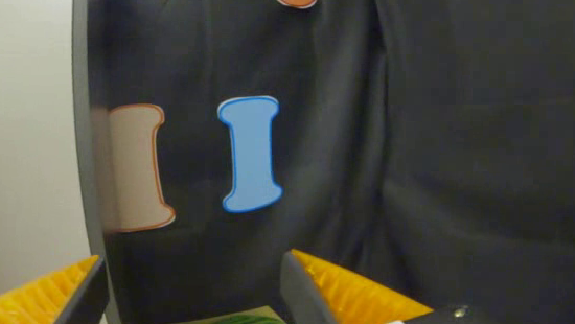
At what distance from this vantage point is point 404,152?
0.854 metres

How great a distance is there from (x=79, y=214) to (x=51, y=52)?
19.5cm

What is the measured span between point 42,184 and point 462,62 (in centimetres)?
83.5

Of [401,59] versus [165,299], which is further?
[401,59]

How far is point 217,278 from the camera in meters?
0.758

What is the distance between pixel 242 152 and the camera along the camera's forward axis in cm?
73.6

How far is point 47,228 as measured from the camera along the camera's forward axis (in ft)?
0.900

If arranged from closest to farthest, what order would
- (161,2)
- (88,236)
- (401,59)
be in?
1. (88,236)
2. (161,2)
3. (401,59)

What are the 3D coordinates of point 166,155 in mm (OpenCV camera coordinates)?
(-247, -13, 654)

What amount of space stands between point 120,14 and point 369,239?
92.9 centimetres

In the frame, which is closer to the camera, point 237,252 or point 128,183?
point 128,183

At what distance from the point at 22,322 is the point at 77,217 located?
25.0cm

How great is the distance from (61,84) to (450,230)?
0.853 metres

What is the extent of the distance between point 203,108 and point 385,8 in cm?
59.3

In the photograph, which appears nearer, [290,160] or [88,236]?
[88,236]

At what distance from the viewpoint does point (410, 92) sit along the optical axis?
813 mm

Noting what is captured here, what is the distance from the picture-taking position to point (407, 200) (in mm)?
857

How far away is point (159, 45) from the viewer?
0.613 meters

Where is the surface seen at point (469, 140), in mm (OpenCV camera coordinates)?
(435, -39, 705)

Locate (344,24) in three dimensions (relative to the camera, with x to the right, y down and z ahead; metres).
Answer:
(0.168, -0.392, 0.801)

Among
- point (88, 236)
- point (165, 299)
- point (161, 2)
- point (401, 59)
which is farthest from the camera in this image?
point (401, 59)

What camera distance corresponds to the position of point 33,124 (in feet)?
0.843

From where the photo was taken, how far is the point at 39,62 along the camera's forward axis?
25.0 centimetres
